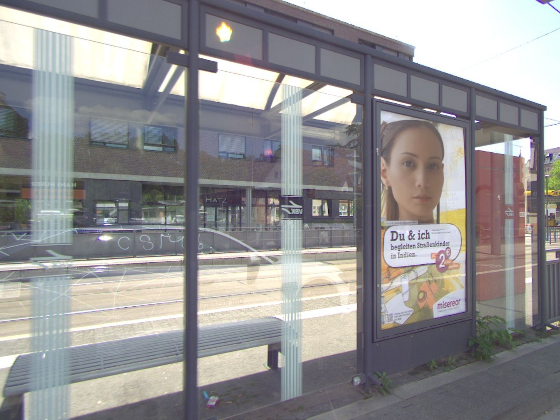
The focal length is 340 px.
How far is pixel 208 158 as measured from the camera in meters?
23.3

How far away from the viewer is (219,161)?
23693mm

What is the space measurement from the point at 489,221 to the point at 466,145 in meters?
0.92

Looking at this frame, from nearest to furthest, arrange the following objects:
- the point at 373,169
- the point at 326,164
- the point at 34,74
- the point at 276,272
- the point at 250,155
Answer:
the point at 34,74 < the point at 373,169 < the point at 276,272 < the point at 250,155 < the point at 326,164

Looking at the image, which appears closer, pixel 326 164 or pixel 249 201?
pixel 249 201

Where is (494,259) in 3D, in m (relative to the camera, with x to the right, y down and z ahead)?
(2.34, 0.52, 3.72)

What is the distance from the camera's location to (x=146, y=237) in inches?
486

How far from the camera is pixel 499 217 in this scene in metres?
3.78

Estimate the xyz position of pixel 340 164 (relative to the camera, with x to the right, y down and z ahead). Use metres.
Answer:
(4.99, -3.61, 28.51)

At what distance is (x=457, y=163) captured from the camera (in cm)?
330

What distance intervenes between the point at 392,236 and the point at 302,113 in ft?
4.03

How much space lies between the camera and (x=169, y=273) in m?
9.86

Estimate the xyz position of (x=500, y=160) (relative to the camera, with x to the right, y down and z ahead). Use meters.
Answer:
(2.42, -0.52, 3.74)

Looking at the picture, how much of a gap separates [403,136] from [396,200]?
0.53 meters

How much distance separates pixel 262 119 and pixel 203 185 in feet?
71.2

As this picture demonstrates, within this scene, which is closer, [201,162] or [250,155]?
[201,162]

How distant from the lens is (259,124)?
418 centimetres

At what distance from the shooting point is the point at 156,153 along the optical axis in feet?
71.4

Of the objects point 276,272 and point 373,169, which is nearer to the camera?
point 373,169

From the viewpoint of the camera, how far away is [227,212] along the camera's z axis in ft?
86.2

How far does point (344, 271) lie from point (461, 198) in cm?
685

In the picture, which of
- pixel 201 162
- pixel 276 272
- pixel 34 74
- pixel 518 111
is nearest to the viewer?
pixel 34 74

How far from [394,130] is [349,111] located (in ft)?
1.53
